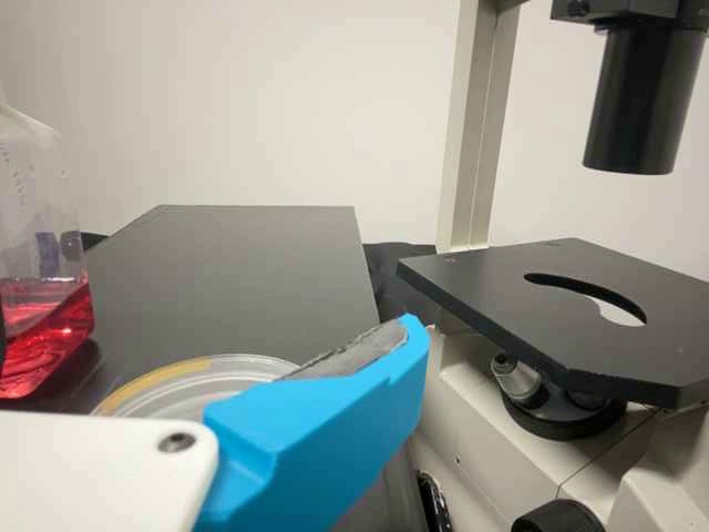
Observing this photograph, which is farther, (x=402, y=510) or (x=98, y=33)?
(x=98, y=33)

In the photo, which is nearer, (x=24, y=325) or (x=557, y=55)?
(x=24, y=325)

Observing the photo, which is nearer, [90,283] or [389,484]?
[389,484]

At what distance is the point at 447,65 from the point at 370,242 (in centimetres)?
39.9

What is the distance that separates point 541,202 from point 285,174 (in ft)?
1.838

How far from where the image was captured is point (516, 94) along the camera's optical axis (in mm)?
986

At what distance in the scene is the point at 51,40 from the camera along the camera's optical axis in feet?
3.190

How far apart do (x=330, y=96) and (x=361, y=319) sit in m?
0.783

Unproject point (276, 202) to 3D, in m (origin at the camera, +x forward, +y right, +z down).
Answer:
(1.078, -0.177, -0.140)

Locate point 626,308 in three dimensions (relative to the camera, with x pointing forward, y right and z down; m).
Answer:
(0.295, 0.164, 0.027)

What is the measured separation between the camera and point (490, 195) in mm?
402

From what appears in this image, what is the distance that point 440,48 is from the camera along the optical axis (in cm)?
96.0

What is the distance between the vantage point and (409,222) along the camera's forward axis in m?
1.084

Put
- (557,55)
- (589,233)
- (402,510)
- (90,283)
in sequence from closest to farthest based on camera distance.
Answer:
(402,510) < (90,283) < (557,55) < (589,233)

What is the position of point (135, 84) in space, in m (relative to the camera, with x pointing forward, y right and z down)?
(0.994, -0.448, -0.367)

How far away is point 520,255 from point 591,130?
0.118 metres

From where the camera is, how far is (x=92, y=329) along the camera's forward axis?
282 mm

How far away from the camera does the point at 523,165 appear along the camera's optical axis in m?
1.032

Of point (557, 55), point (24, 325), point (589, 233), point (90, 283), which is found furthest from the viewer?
point (589, 233)

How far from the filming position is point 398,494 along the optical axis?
17.5 centimetres

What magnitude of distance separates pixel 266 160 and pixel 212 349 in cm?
82.3

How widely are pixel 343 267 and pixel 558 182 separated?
795 millimetres

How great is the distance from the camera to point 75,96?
1.009 m
